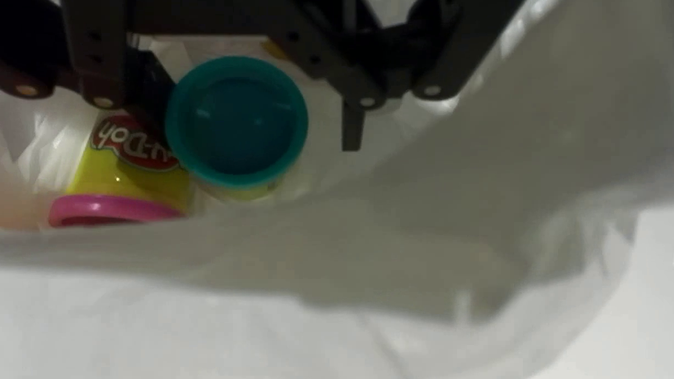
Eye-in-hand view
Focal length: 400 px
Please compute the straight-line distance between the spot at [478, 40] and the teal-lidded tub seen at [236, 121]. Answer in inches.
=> 3.9 inches
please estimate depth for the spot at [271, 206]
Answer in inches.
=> 7.7 inches
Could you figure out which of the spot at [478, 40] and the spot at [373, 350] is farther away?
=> The spot at [373, 350]
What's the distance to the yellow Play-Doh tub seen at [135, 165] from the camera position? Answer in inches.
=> 6.2 inches
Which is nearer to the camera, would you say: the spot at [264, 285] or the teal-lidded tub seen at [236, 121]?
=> The teal-lidded tub seen at [236, 121]
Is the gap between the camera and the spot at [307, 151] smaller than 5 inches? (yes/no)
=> No
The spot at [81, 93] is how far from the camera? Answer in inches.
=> 4.7 inches
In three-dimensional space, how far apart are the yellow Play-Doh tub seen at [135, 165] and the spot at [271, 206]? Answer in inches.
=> 2.5 inches
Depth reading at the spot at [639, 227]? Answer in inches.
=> 8.5 inches
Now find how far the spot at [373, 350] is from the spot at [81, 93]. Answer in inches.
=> 5.9 inches
